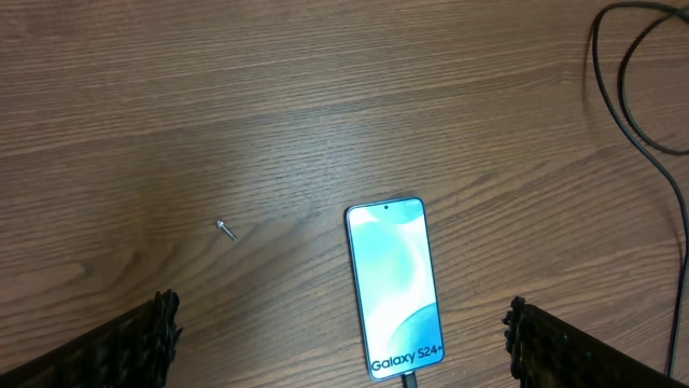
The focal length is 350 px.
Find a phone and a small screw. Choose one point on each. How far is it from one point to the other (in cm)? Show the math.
Phone: at (385, 224), depth ≈ 31.6 cm
Small screw: at (219, 224), depth ≈ 28.8 cm
Difference across the image ≈ 14.1 cm
Depth difference = 31.6 - 28.8 = 2.8 cm
Straight-line distance = √(difference across the image² + depth difference²) = √(14.1² + 2.8²) = 14.4 cm
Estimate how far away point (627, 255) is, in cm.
39.7
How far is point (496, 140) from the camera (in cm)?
35.8
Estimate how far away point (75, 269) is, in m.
0.263
